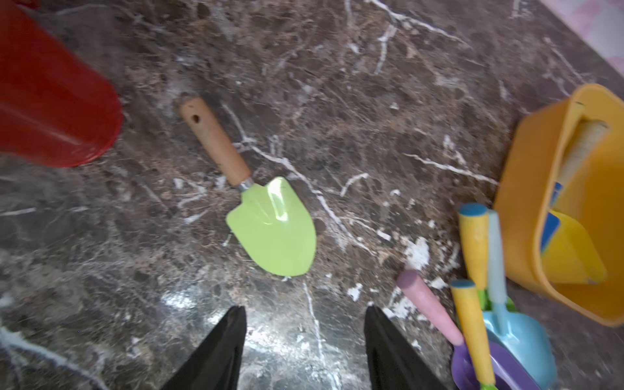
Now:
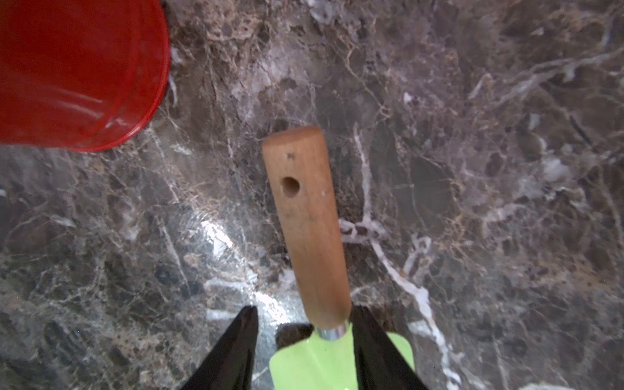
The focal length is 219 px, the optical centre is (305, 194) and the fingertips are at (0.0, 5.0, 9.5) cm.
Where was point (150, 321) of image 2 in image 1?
[154, 242]
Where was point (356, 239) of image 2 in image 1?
[244, 148]
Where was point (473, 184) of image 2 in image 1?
[281, 106]
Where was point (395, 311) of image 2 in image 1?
[277, 173]
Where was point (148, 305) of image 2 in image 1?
[149, 233]
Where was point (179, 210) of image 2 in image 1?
[150, 172]
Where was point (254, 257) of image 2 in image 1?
[199, 179]
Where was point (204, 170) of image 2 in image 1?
[157, 147]
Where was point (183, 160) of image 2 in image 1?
[143, 147]
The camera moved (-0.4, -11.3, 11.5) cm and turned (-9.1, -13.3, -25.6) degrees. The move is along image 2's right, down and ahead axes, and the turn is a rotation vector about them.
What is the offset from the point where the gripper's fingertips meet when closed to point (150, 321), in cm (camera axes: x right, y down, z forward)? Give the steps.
Same point in image 1: (154, 242)
Lens distortion: small
With the camera's turn undone = (154, 242) rotated by (9.1, 13.3, 25.6) degrees = (221, 153)
Shift in y = 153 - 321 = -168 px
Pixels from centre = 153 - 194 = -41 px
Depth = (focal length * move down - pixels from centre * move ahead) / shift = (219 * (-11.3) - (-41) * 11.5) / (-168) = (-2474.7 - (-471.5)) / (-168) = -2003.2 / (-168) = 11.9 cm
Right of the camera ≈ -8.4 cm
Down from the camera ≈ 6.5 cm
From the fingertips = (right, down, depth) - fingertips = (-8.4, 6.5, 11.9) - (0.0, 5.0, 9.5) = (-8.4, 1.5, 2.4) cm
Would closing now pinch that exact spot? no
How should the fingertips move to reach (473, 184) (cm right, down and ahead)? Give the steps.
Same point in image 1: (281, 106)
Lens distortion: small, but non-square pixels can throw off triangulation
Estimated depth ≈ 10.6 cm
Right of the camera = (x - centre x) * depth / focal length = (473 - 305) * 10.6 / 219 = 8.1 cm
Down from the camera = (y - centre y) * depth / focal length = (184 - 194) * 10.6 / 219 = -0.5 cm
From the fingertips = (right, down, depth) - fingertips = (8.1, -0.5, 10.6) - (0.0, 5.0, 9.5) = (8.1, -5.5, 1.1) cm
Would closing now pinch that exact spot? no
